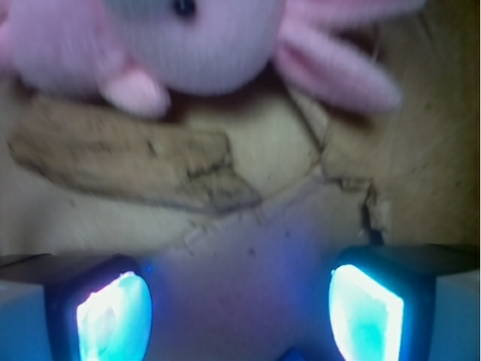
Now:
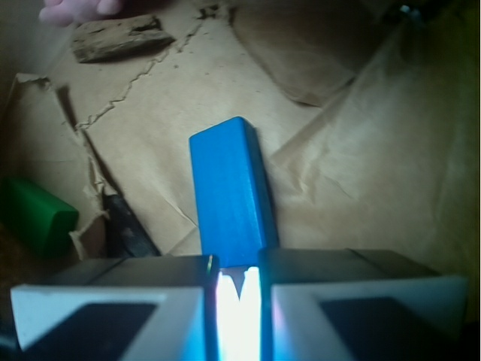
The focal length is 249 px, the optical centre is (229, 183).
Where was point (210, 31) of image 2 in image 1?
[330, 209]
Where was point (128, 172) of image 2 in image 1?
out of view
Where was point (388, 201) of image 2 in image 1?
out of view
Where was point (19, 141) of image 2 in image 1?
out of view
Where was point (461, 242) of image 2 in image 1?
out of view
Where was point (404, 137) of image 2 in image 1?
out of view
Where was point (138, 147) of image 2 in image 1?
out of view
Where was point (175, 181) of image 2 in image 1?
out of view
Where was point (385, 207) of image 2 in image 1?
out of view
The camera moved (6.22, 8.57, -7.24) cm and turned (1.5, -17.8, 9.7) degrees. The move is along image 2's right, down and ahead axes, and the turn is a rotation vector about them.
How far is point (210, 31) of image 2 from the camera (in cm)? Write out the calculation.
Same point in image 1: (330, 209)
Lens distortion: too large to triangulate
Depth by eye ≈ 13.3 cm
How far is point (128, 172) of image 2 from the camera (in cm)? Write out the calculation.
Same point in image 1: out of view, so can't triangulate
Depth by eye ≈ 13.8 cm
